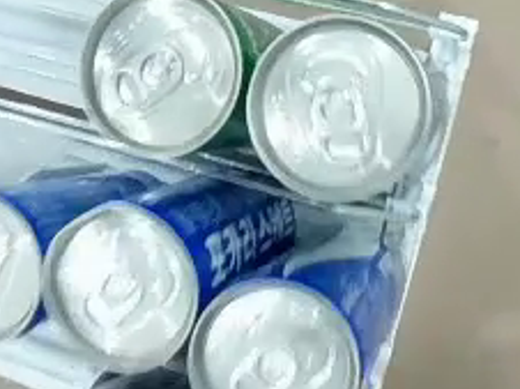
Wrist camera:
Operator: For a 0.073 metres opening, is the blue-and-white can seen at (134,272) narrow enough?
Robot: yes
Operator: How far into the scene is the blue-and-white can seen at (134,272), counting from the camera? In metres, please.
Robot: 0.245 metres
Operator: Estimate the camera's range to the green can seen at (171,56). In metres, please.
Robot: 0.237 metres
